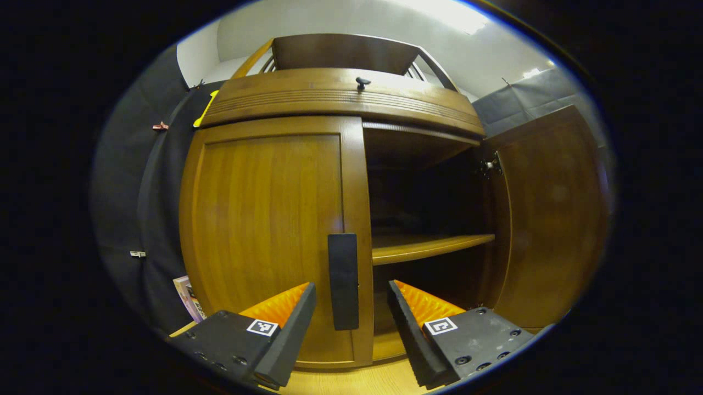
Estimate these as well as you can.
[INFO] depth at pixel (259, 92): 22.7 cm.
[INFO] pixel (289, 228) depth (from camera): 20.1 cm.
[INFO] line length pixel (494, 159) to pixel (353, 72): 34.8 cm.
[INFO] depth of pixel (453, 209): 40.9 cm.
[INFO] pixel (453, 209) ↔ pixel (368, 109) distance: 35.2 cm.
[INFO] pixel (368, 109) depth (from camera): 24.5 cm.
